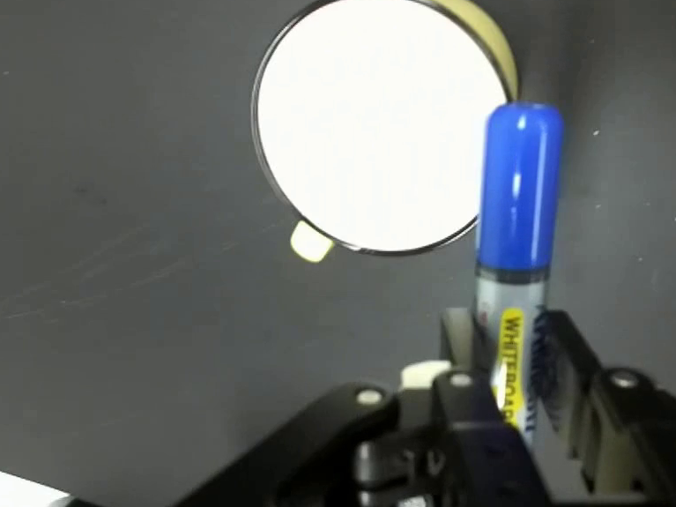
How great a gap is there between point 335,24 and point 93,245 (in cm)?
25.3

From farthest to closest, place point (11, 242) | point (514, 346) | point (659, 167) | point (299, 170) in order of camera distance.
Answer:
1. point (11, 242)
2. point (659, 167)
3. point (299, 170)
4. point (514, 346)

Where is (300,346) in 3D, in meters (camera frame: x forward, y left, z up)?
(0.394, 0.022, -0.057)

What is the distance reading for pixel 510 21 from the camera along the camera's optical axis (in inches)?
11.01

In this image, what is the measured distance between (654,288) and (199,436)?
31.3cm

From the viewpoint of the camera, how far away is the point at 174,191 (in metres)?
0.373

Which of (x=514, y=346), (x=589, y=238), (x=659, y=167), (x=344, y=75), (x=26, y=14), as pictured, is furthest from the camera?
(x=26, y=14)

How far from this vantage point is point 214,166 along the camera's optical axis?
0.357 metres

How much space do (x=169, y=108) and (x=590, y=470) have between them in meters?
0.290

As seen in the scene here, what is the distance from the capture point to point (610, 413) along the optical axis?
0.112 meters

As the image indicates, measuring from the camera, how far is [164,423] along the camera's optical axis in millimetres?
462

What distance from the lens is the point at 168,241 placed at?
389 mm

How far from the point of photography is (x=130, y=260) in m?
0.405

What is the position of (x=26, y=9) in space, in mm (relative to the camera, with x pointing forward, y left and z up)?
(352, 158, 125)

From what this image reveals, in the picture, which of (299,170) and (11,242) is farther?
(11,242)

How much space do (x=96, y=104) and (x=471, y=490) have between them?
13.13 inches

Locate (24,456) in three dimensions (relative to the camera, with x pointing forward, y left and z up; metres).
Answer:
(0.530, 0.247, -0.161)

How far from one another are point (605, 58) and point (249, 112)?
0.564 ft

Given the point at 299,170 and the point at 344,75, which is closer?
the point at 344,75

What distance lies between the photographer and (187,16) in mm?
326

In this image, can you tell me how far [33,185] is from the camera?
402 mm

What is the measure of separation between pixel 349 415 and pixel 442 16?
0.142 metres

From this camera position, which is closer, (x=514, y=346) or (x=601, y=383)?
(x=601, y=383)
